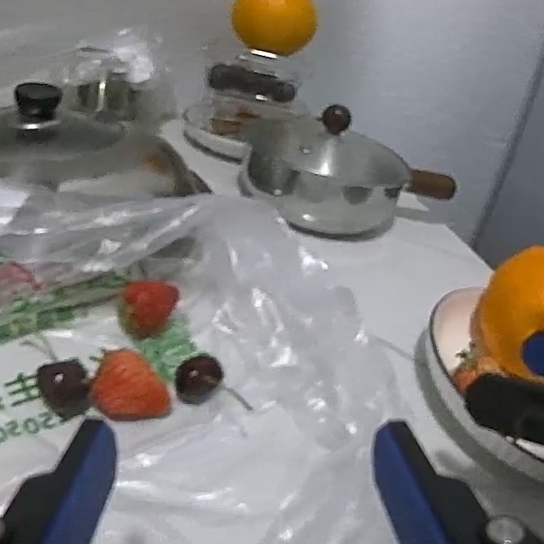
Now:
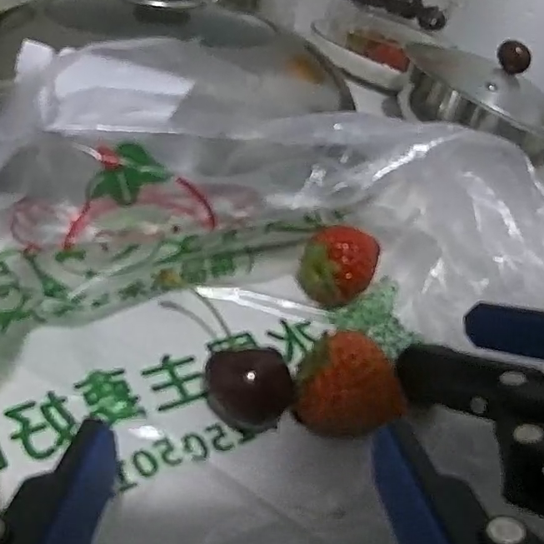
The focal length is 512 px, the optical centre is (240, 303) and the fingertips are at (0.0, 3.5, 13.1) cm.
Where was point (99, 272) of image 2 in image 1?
out of view
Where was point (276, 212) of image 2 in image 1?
[81, 275]
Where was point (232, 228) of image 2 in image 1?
[57, 288]
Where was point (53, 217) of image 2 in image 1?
out of view
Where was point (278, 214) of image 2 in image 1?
[83, 276]
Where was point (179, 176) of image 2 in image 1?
[12, 260]
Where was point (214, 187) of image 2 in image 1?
[41, 264]
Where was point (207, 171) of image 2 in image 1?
[34, 254]
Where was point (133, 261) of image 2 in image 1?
out of view
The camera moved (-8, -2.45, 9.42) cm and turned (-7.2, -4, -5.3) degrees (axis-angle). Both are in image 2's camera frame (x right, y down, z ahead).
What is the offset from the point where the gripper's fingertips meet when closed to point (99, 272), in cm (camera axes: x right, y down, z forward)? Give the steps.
Match in image 1: out of view, so can't triangulate
Estimated depth ≈ 17.8 cm
Right of the camera = (x - centre x) × depth / focal length = (99 - 240) × 17.8 / 512 = -4.9 cm
Down from the camera = (y - centre y) × depth / focal length = (272 - 303) × 17.8 / 512 = -1.1 cm
From the fingertips = (right, down, depth) - fingertips = (-4.9, -1.1, 17.8) - (0.0, 3.5, 13.1) = (-4.9, -4.6, 4.7) cm
Would closing now pinch that exact spot? no
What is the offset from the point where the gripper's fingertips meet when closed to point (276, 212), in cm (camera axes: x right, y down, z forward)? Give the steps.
Match in image 1: (81, 275)
Lens distortion: small
Without the rotation = (81, 275) rotated by (7.2, 4, 5.3) degrees = (123, 198)
Shift in x = 123 - 276 = -153 px
Pixels from centre = 123 - 240 = -117 px
Depth = (focal length × move right - pixels from centre × move ahead) / shift = (512 × (-8) - (-117) × 9.42) / (-153) = (-4096 - (-1102.14)) / (-153) = -2993.86 / (-153) = 19.6 cm
Right of the camera = (x - centre x) × depth / focal length = (276 - 240) × 19.6 / 512 = 1.4 cm
Down from the camera = (y - centre y) × depth / focal length = (212 - 303) × 19.6 / 512 = -3.5 cm
From the fingertips = (right, down, depth) - fingertips = (1.4, -3.5, 19.6) - (0.0, 3.5, 13.1) = (1.4, -7.0, 6.5) cm
Would closing now pinch that exact spot? no
